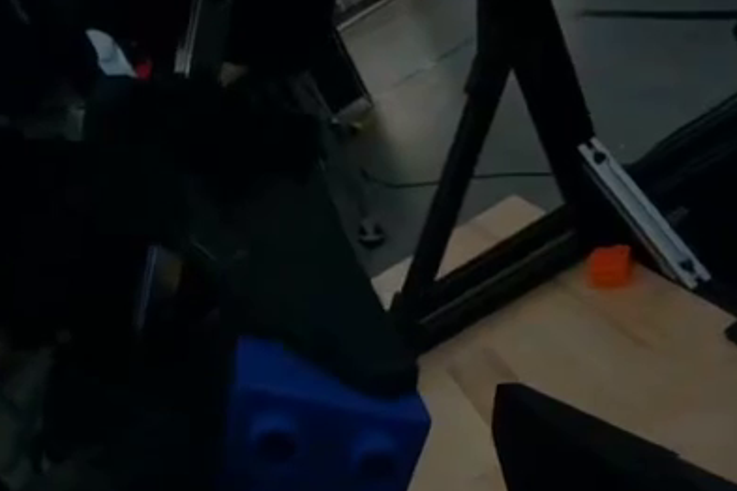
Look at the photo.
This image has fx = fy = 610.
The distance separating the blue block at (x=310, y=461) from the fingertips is 0.7 in.
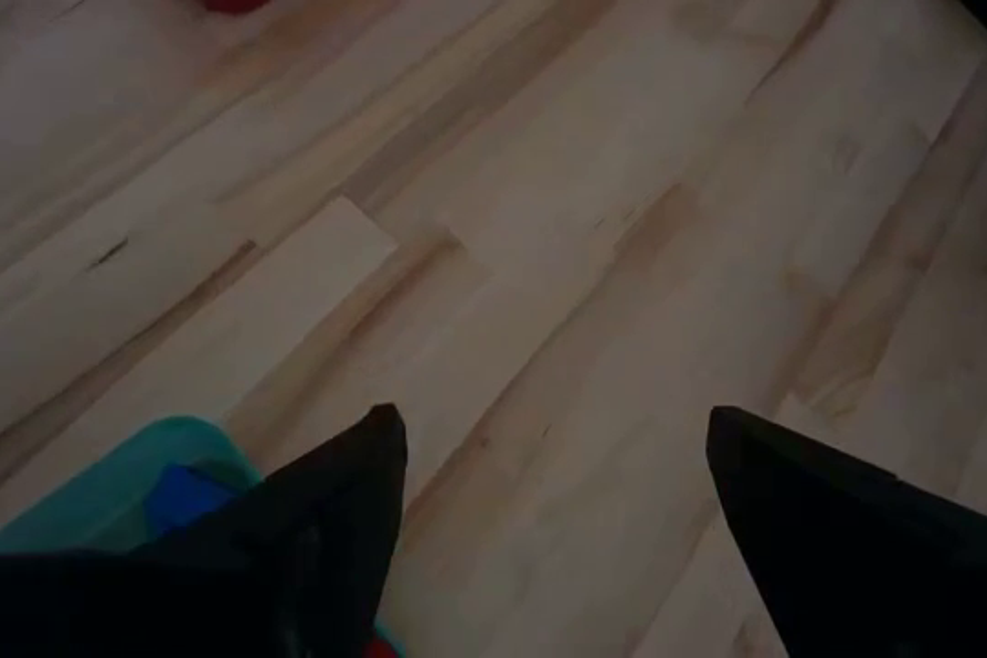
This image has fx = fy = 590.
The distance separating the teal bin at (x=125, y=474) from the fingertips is 7.4 in.
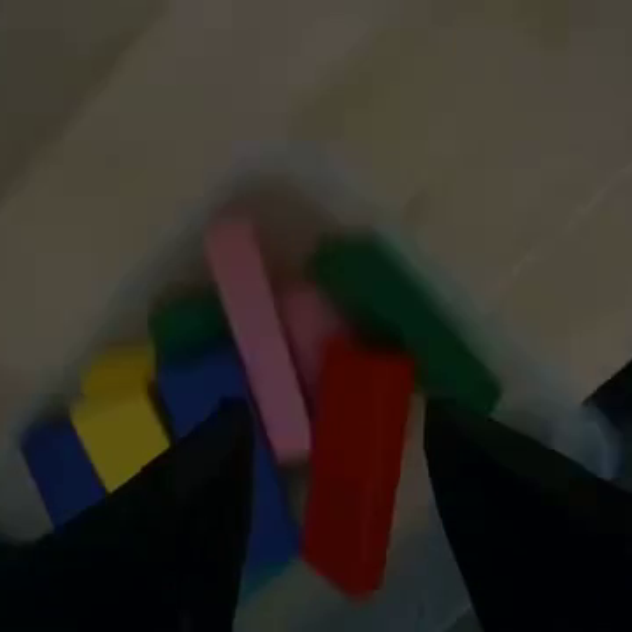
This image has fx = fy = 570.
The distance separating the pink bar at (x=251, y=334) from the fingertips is 2.1 in.
